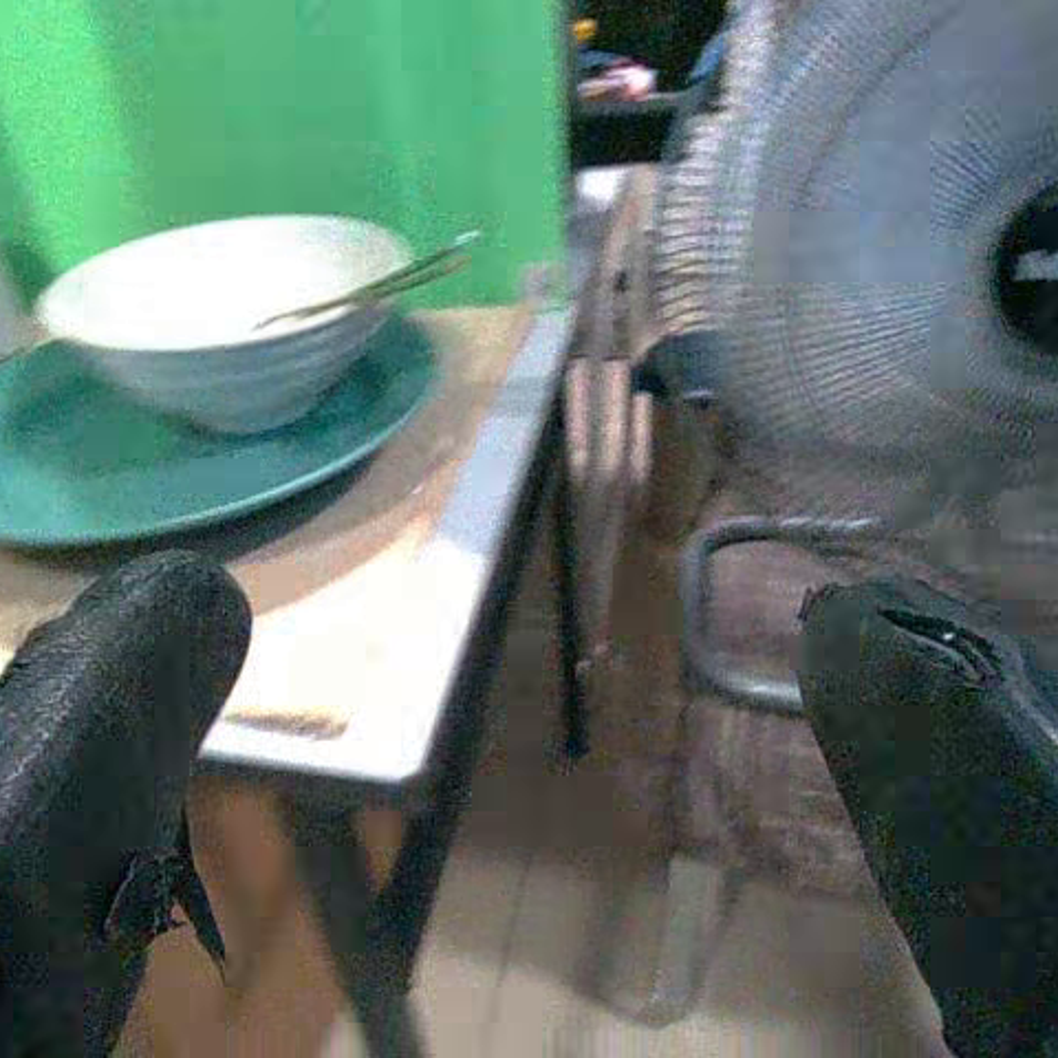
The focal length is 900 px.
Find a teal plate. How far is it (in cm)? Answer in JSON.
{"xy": [36, 457], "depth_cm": 39.8}
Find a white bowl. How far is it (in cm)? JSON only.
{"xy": [164, 309], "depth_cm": 44.8}
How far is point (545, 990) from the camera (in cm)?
87.2
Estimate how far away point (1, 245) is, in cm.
58.7
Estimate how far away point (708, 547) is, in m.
0.791
